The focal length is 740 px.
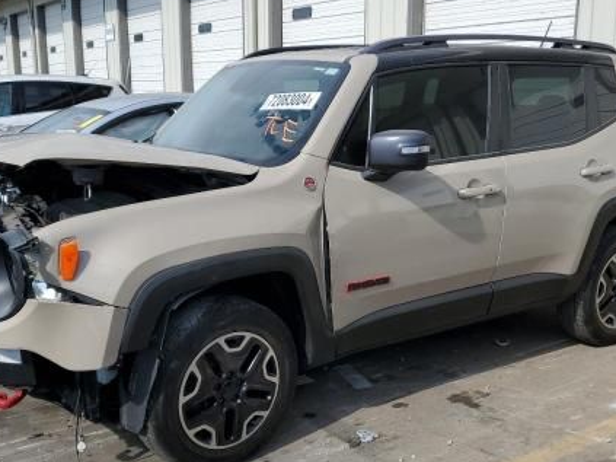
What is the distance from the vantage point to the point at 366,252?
358 cm

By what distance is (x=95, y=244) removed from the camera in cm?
293

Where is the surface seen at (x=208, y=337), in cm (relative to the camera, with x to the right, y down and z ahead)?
(-42, 45, 311)

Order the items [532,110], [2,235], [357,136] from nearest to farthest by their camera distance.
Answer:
[2,235] → [357,136] → [532,110]

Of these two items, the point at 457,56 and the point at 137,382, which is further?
the point at 457,56

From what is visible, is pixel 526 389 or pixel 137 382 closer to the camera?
pixel 137 382

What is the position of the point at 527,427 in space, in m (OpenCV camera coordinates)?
(1.10, 0.99, 3.73)

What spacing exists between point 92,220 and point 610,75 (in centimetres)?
347

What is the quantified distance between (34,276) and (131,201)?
615 millimetres

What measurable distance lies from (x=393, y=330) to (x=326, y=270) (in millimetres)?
577

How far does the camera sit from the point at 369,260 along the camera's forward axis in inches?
142

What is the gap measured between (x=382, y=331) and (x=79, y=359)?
5.03 ft

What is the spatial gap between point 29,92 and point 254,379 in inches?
326

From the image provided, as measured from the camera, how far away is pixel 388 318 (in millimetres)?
3749

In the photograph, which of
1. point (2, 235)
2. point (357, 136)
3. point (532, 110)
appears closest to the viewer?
point (2, 235)

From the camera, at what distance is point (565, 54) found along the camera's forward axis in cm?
457

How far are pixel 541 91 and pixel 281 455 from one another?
258cm

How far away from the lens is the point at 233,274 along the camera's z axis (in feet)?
10.3

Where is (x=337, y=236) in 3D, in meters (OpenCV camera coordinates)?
(0.13, 0.03, 3.48)

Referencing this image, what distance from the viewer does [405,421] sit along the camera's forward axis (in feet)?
12.5

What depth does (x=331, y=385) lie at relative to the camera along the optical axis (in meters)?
4.28

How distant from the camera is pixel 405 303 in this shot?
383 centimetres

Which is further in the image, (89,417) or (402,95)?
(402,95)
